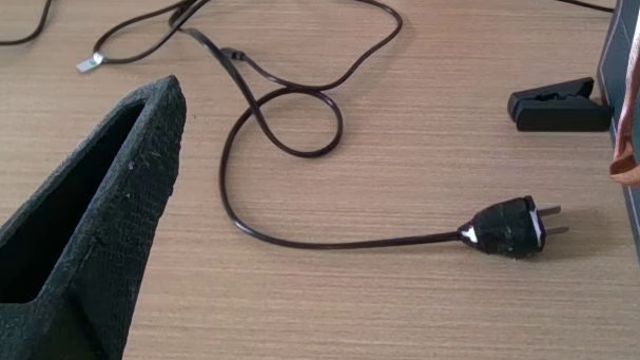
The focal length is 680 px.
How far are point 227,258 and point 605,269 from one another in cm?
19.9

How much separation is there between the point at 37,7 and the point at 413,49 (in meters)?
0.295

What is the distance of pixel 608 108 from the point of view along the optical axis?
39.4 cm

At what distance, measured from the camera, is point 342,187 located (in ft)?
1.308

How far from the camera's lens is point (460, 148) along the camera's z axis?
0.409 metres

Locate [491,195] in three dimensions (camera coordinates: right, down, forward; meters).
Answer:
(0.098, 0.009, 0.383)

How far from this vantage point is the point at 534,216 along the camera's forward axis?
344 mm

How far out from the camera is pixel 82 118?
0.456m

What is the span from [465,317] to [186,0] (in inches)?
12.86

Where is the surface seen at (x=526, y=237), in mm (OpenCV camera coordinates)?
(105, 29, 343)

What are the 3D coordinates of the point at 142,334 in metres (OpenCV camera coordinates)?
(-0.085, 0.074, 0.351)

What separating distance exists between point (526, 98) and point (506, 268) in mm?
110

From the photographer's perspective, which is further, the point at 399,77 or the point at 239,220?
the point at 399,77

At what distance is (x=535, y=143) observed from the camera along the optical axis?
0.406 meters

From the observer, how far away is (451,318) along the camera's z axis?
337 mm

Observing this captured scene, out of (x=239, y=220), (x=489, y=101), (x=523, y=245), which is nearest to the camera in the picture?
(x=523, y=245)

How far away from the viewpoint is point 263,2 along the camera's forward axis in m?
0.520

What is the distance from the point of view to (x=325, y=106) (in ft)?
1.453

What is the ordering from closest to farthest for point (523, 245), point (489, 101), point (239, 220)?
point (523, 245), point (239, 220), point (489, 101)

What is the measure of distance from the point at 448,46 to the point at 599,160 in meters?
0.135

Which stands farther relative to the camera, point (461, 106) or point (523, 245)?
point (461, 106)

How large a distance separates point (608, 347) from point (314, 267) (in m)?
0.151
